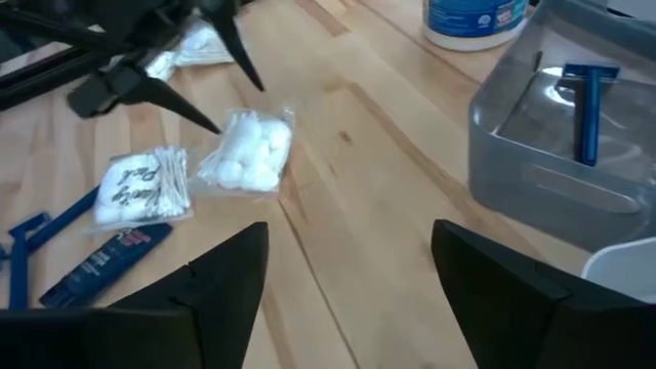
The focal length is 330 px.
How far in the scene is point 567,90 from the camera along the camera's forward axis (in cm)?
29.8

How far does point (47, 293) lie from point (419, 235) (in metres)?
0.290

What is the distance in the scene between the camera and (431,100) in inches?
13.00

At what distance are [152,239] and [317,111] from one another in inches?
7.90

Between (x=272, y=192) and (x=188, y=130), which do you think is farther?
(x=188, y=130)

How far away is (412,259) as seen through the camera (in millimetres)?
241

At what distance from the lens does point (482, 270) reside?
0.080 metres

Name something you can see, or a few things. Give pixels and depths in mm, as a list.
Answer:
- blue razor [586, 97]: 273 mm

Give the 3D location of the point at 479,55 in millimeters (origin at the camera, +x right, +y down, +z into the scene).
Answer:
(164, -135, 355)

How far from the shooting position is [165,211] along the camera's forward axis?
0.300 meters

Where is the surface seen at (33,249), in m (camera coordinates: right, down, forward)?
(-0.283, 0.065, 0.320)

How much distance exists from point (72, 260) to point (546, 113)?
448 mm

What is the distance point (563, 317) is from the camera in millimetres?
57

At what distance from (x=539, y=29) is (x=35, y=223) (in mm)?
502

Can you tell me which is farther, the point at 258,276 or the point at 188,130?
the point at 188,130

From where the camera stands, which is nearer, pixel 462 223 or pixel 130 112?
pixel 462 223

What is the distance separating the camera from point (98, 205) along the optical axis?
29.9cm

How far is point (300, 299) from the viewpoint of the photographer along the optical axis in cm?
24.1
